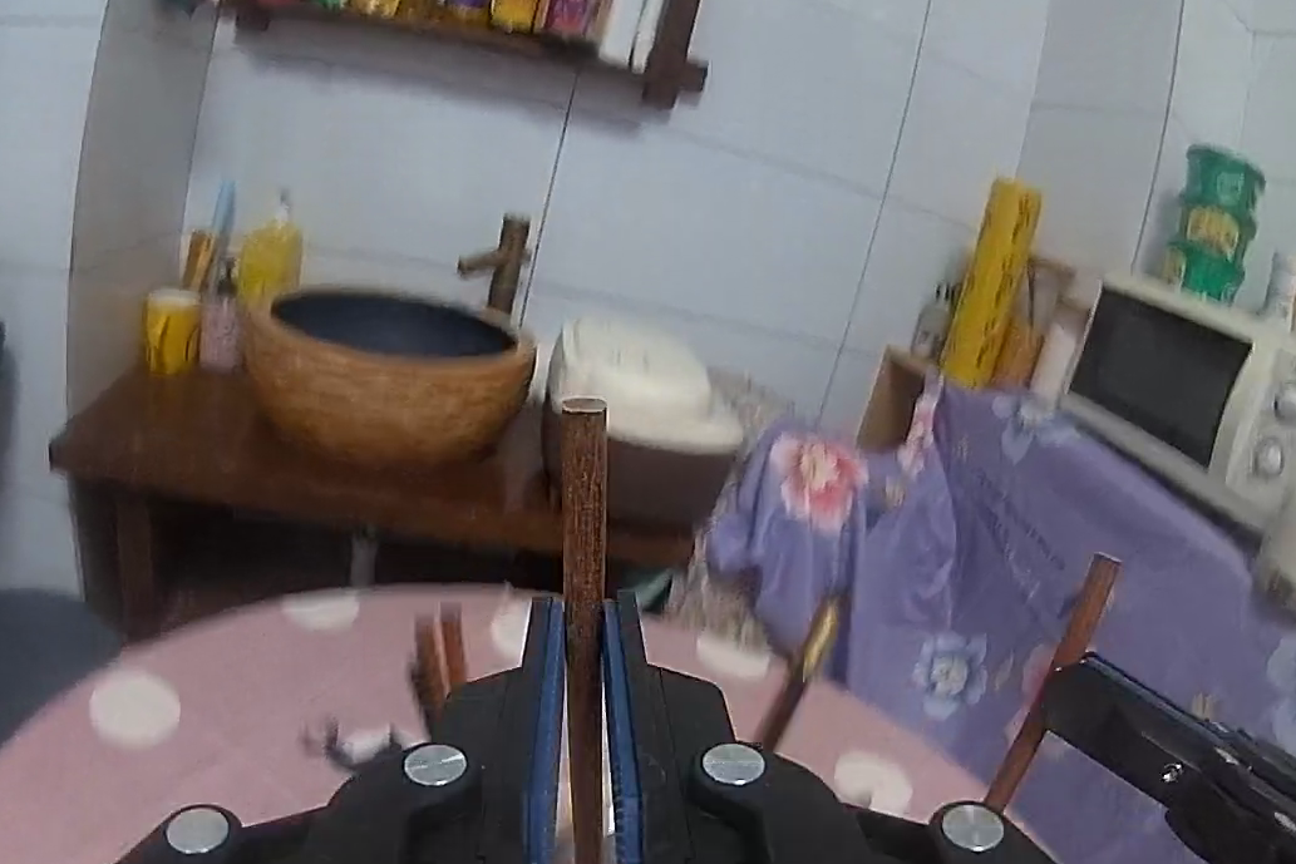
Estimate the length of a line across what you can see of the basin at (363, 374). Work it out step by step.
True span ≈ 34.7 cm
Opposite edges: (246, 365), (525, 391)
Apparent span = √((525 − 246)² + (391 − 365)²) = 280 px
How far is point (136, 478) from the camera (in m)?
0.77
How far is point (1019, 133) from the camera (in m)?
1.29
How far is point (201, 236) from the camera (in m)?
1.07
